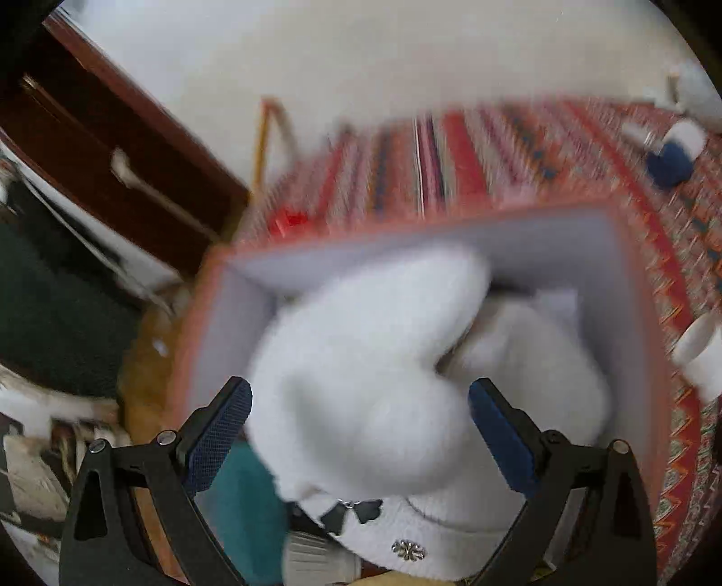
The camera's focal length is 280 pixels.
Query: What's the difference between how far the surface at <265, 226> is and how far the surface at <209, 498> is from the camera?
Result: Approx. 27.0cm
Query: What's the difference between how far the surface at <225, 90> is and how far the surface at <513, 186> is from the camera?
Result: Approx. 11.4cm
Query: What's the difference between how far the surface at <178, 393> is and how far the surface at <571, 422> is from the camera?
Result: Approx. 2.4cm
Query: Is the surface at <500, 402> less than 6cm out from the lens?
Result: No
